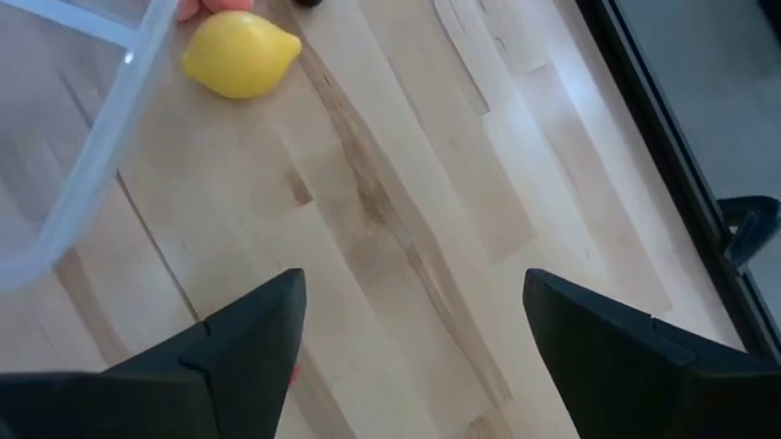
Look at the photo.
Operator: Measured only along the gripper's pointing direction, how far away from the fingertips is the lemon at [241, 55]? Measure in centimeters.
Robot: Around 12.4 cm.
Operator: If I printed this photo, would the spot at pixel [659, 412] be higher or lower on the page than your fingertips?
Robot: Lower.
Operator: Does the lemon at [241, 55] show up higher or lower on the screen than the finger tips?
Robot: Higher.
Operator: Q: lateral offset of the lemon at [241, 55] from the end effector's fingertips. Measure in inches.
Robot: 3.4 in left.
